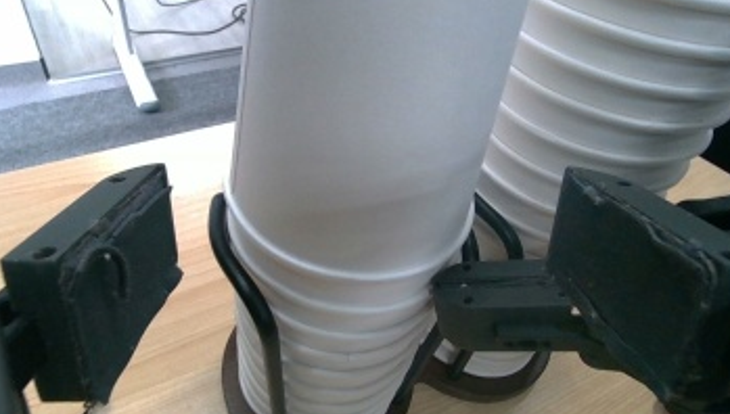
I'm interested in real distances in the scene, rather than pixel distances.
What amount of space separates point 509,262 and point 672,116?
0.07m

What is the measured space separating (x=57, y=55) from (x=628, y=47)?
192.3cm

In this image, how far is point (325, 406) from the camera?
0.642 feet

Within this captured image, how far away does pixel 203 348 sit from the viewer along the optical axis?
26.1cm

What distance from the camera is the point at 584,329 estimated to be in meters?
0.14

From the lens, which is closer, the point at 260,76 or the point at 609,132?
the point at 260,76

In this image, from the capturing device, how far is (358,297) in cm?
14.2

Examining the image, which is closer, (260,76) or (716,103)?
(260,76)

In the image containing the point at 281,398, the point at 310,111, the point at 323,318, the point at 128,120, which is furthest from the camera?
the point at 128,120

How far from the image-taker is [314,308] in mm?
143

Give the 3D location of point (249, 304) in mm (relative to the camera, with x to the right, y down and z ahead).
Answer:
(-38, 32, 149)

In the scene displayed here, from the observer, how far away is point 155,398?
237 millimetres

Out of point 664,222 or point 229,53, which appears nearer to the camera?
point 664,222

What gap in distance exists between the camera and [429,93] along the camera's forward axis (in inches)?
4.10

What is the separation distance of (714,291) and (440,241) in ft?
0.26

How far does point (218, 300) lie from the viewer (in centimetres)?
28.5

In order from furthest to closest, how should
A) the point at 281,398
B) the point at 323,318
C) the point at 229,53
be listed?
the point at 229,53
the point at 281,398
the point at 323,318

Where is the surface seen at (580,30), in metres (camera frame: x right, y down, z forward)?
(0.067, -0.056, 0.145)

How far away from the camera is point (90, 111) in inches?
53.96

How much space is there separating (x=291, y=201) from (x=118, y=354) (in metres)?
0.06

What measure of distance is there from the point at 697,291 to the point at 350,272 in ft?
0.28

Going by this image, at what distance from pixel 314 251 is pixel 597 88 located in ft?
0.34

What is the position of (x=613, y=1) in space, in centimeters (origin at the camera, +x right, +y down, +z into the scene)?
(7.4, -6.2, 13.8)
